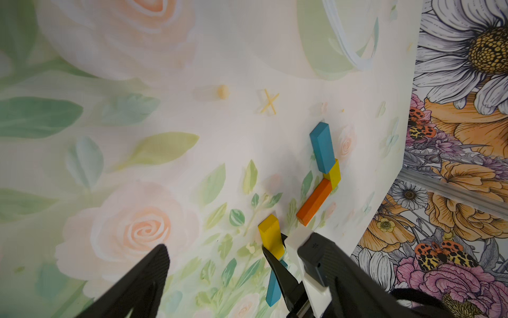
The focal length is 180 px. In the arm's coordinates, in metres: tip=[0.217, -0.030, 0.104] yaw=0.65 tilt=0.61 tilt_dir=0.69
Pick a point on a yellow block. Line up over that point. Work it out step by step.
Yellow block: at (268, 228)
Where the gripper would land: (190, 173)
Gap right in the picture ≈ 0.097 m
Gap up in the picture ≈ -0.119 m
Picture right, in the arm's axes = (cos(yaw), sin(yaw)) = (cos(0.65), sin(0.65)) = (0.796, 0.605)
Picture up, in the arm's axes = (-sin(yaw), cos(yaw)) = (-0.605, 0.796)
Move = gap right * picture right + gap up * picture up = 0.097 * (0.796, 0.605) + (-0.119) * (-0.605, 0.796) = (0.149, -0.036) m
Target = tip + move = (0.217, -0.030) + (0.149, -0.036) = (0.366, -0.066) m
Length of the move = sqrt(0.149^2 + (-0.036)^2) = 0.153 m
Lined up before the move (within 0.02 m)? 0.153 >= 0.02, so no
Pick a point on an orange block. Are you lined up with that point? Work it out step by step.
Orange block: at (309, 209)
Where the gripper would land: (190, 173)
Gap right in the picture ≈ 0.192 m
Gap up in the picture ≈ -0.133 m
Picture right, in the arm's axes = (cos(yaw), sin(yaw)) = (cos(0.65), sin(0.65)) = (0.796, 0.605)
Picture up, in the arm's axes = (-sin(yaw), cos(yaw)) = (-0.605, 0.796)
Move = gap right * picture right + gap up * picture up = 0.192 * (0.796, 0.605) + (-0.133) * (-0.605, 0.796) = (0.233, 0.010) m
Target = tip + move = (0.217, -0.030) + (0.233, 0.010) = (0.450, -0.020) m
Length of the move = sqrt(0.233^2 + 0.010^2) = 0.233 m
Lined up (within 0.02 m)? 0.233 >= 0.02, so no
